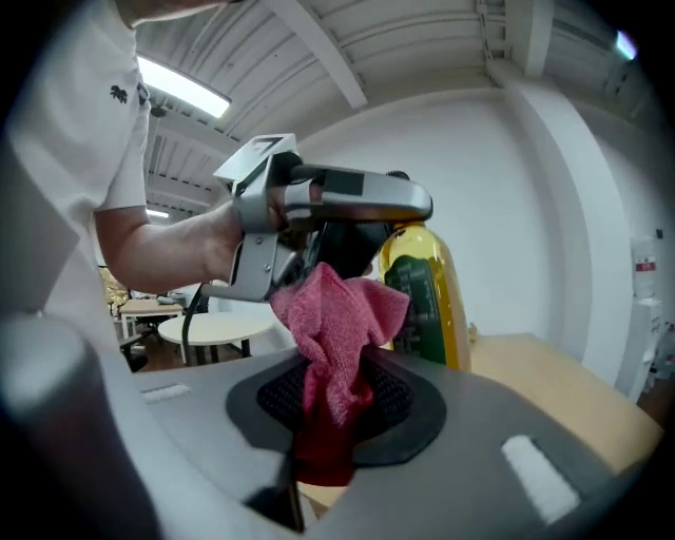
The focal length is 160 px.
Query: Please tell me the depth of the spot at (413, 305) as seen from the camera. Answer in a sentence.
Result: From the viewpoint of this photo, the spot at (413, 305) is 9.1cm away.
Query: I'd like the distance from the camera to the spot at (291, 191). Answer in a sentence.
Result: The camera's distance to the spot at (291, 191) comes out to 10.5cm.
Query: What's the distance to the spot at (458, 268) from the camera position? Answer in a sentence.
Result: From where the picture was taken, the spot at (458, 268) is about 83.6cm away.
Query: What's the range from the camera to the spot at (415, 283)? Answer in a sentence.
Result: Looking through the camera, the spot at (415, 283) is about 9.4cm away.
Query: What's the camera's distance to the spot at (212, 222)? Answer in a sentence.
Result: The picture puts the spot at (212, 222) at a depth of 11.2cm.
